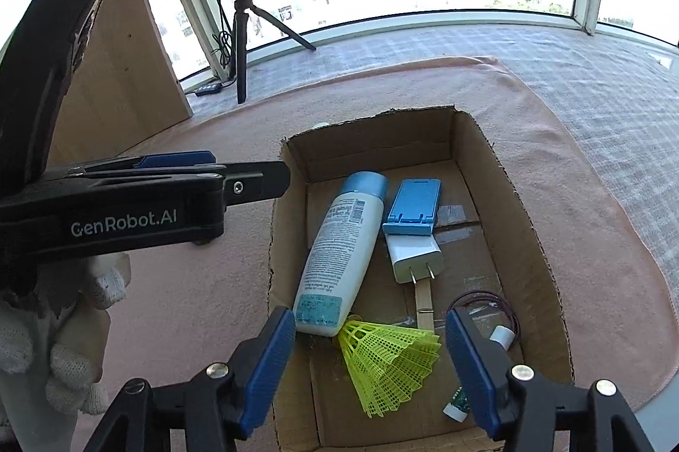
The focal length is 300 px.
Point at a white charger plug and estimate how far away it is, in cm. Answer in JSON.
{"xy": [414, 257], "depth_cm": 20.4}
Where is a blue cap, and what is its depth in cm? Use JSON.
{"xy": [365, 183], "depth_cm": 24.3}
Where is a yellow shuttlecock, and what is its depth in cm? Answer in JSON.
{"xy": [392, 365], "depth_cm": 15.9}
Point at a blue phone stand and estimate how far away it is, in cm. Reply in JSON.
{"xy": [414, 206], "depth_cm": 23.8}
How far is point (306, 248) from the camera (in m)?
0.254
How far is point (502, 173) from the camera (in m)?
0.201
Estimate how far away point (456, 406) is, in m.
0.167
